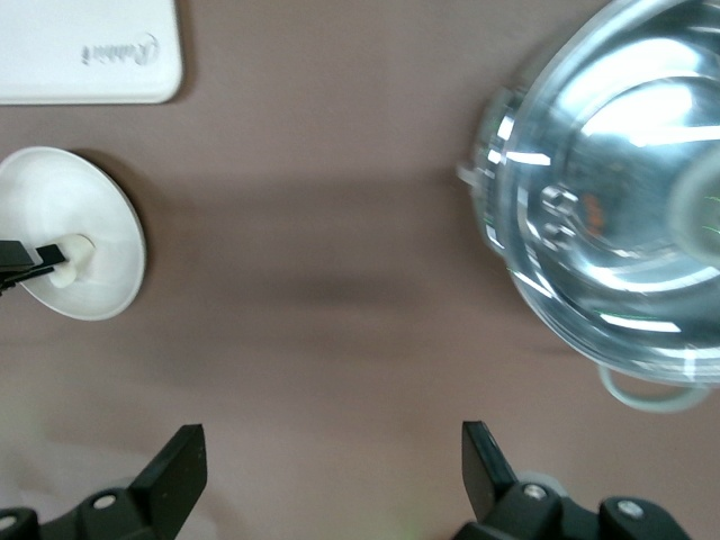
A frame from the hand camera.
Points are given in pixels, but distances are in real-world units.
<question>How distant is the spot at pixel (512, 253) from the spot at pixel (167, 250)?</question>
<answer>about 38.0 centimeters</answer>
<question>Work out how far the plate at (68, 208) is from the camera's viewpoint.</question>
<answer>about 49.6 centimeters</answer>
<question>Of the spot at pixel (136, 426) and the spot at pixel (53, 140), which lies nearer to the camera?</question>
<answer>the spot at pixel (53, 140)</answer>
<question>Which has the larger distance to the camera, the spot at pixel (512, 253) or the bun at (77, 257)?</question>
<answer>the bun at (77, 257)</answer>
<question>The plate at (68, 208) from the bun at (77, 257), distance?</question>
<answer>about 5.6 centimeters</answer>
